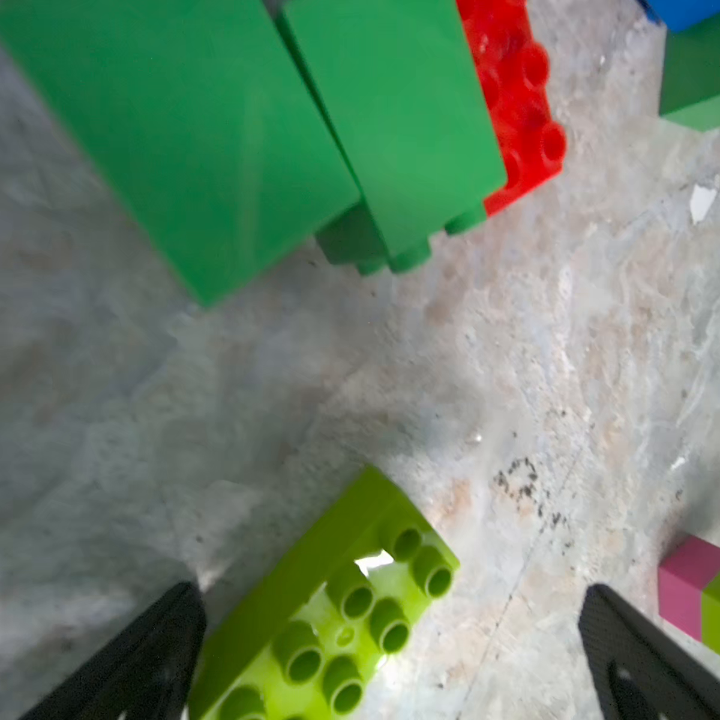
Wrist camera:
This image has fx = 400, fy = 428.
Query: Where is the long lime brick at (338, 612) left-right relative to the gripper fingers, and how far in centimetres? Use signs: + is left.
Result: 1.2
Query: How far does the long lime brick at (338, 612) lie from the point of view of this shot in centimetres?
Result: 9.3
